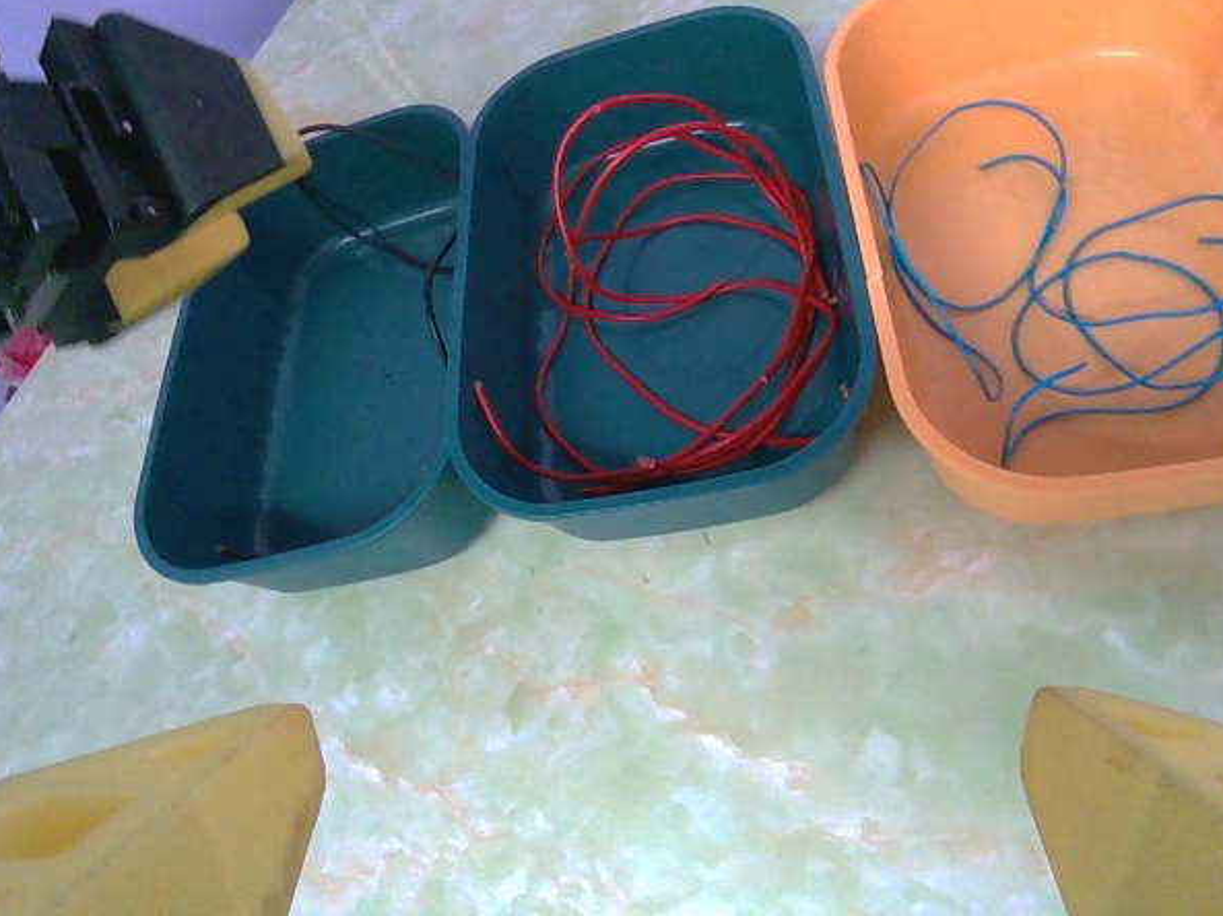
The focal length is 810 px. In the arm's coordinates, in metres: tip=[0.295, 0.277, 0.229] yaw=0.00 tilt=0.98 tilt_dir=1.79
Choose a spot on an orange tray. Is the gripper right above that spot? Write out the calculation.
Orange tray: pixel (1063, 494)
Where the gripper would land: (874, 823)
Gap right in the picture: about 0.073 m
Gap up in the picture: about 0.081 m
Picture right, in the arm's axes = (cos(yaw), sin(yaw)) = (cos(0.00), sin(0.00)) = (1.000, 0.000)
Picture up, in the arm's axes = (-sin(yaw), cos(yaw)) = (0.000, 1.000)
Move = gap right * picture right + gap up * picture up = 0.073 * (1.000, 0.000) + 0.081 * (0.000, 1.000) = (0.073, 0.081) m
Target = tip + move = (0.295, 0.277) + (0.073, 0.081) = (0.368, 0.358) m
Distance to move = sqrt(0.073^2 + 0.081^2) = 0.109 m
Lined up (within 0.02 m)? 0.109 >= 0.02, so no
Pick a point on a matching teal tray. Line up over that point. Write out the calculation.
Matching teal tray: pixel (258, 537)
Where the gripper would land: (874, 823)
Gap right in the picture: about -0.282 m
Gap up in the picture: about 0.138 m
Picture right, in the arm's axes = (cos(yaw), sin(yaw)) = (cos(0.00), sin(0.00)) = (1.000, 0.000)
Picture up, in the arm's axes = (-sin(yaw), cos(yaw)) = (0.000, 1.000)
Move = gap right * picture right + gap up * picture up = -0.282 * (1.000, 0.000) + 0.138 * (0.000, 1.000) = (-0.282, 0.138) m
Target = tip + move = (0.295, 0.277) + (-0.282, 0.138) = (0.013, 0.415) m
Distance to move = sqrt((-0.282)^2 + 0.138^2) = 0.314 m
Lined up before the move (within 0.02 m)? 0.314 >= 0.02, so no
